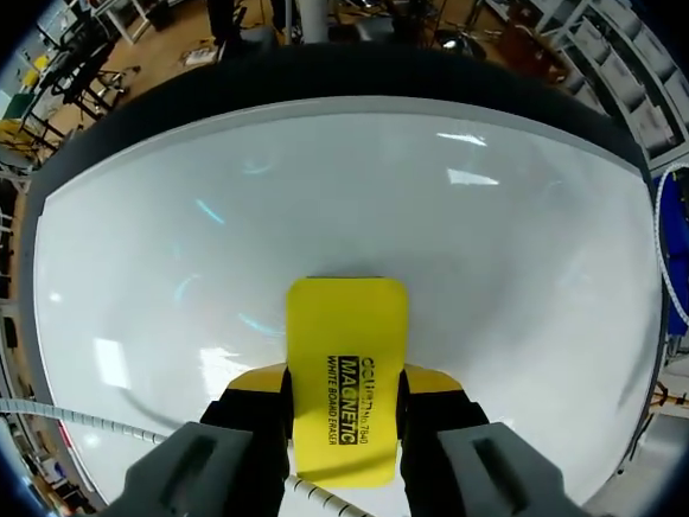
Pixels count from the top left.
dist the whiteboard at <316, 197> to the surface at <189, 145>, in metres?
0.100 metres
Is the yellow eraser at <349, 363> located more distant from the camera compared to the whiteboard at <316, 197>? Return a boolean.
false
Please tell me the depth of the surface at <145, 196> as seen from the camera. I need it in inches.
5.1 inches
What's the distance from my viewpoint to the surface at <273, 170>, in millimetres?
130 millimetres
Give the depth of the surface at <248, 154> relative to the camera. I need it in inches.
5.2 inches
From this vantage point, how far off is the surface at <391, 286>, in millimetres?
92 millimetres
